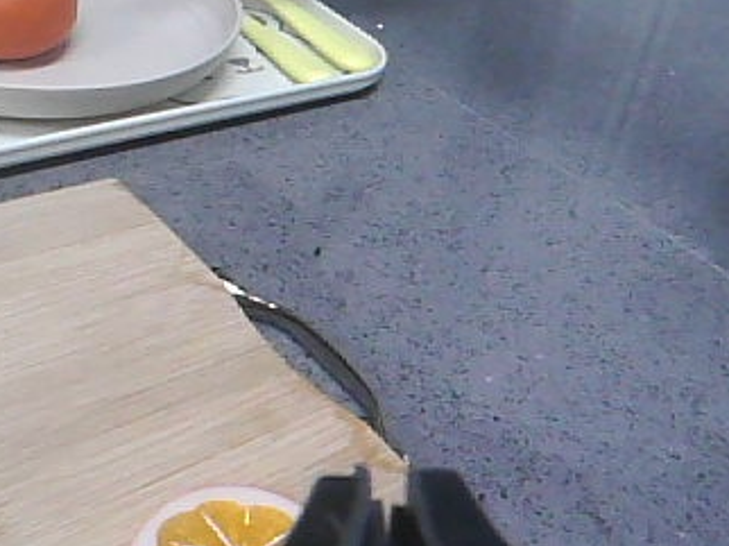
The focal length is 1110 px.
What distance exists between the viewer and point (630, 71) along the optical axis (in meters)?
0.659

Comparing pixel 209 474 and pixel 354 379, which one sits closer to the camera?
pixel 209 474

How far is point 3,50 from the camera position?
0.508 m

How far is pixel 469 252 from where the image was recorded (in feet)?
1.547

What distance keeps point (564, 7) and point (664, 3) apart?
3.43 inches

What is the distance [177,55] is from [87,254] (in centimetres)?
19.8

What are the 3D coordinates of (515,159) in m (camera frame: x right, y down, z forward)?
(0.074, -0.056, 0.546)

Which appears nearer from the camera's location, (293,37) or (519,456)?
(519,456)

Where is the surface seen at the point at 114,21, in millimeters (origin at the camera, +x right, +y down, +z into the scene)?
(-132, -132, 591)

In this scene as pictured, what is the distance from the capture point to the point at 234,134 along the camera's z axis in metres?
0.522

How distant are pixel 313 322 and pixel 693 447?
145 mm

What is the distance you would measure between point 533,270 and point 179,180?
0.157m

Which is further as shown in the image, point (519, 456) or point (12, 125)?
point (12, 125)

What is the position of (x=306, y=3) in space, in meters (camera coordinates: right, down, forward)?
(-0.032, -0.151, 0.628)

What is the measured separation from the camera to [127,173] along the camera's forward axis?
0.480 m

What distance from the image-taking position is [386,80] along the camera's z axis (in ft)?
1.954

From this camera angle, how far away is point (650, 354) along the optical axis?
1.420 feet

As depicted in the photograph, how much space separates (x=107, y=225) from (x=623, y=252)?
8.82 inches

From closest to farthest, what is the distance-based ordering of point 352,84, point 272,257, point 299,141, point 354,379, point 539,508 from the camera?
point 539,508, point 354,379, point 272,257, point 299,141, point 352,84

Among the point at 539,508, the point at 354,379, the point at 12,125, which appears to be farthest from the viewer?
the point at 12,125

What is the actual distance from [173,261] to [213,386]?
6.6cm

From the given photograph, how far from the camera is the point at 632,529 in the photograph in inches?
14.04

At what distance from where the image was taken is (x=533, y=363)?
41.7 centimetres
